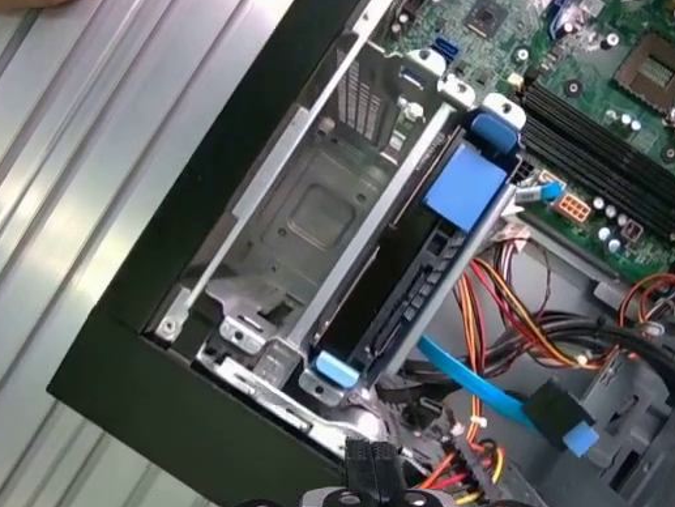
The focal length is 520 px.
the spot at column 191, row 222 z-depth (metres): 0.176
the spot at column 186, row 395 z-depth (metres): 0.176
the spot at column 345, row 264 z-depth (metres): 0.195
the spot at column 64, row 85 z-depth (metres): 0.355
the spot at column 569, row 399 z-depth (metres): 0.143
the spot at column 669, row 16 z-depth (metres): 0.330
